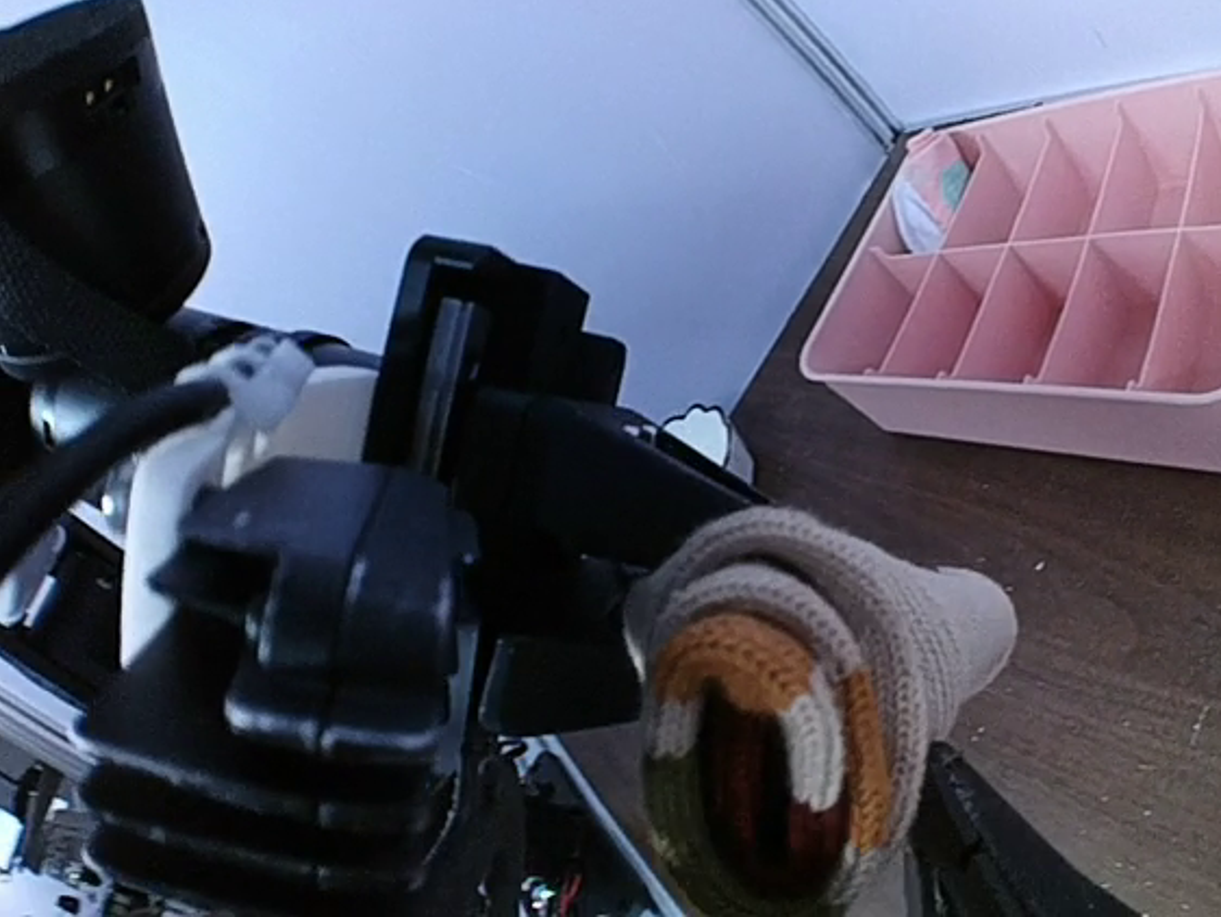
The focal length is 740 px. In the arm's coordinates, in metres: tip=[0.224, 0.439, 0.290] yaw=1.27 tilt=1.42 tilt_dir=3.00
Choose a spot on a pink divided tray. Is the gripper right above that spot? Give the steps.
Pink divided tray: pixel (1104, 303)
Spot straight below the gripper: (1187, 899)
Error right in the picture ≈ 0.101 m (as if seen from straight overhead; perspective puts the point's pixel left of the landing spot)
Error up in the picture ≈ 0.300 m
Picture right, in the arm's axes = (cos(yaw), sin(yaw)) = (cos(1.27), sin(1.27)) = (0.296, 0.955)
Picture up, in the arm's axes = (-sin(yaw), cos(yaw)) = (-0.955, 0.296)
Move = error right × picture right + error up × picture up = 0.101 × (0.296, 0.955) + 0.300 × (-0.955, 0.296) = (-0.257, 0.185) m
Target = tip + move = (0.224, 0.439) + (-0.257, 0.185) = (-0.033, 0.624) m
Distance to move = √((-0.257)² + 0.185²) = 0.317 m
Lined up (within 0.02 m)? 0.317 ≥ 0.02, so no
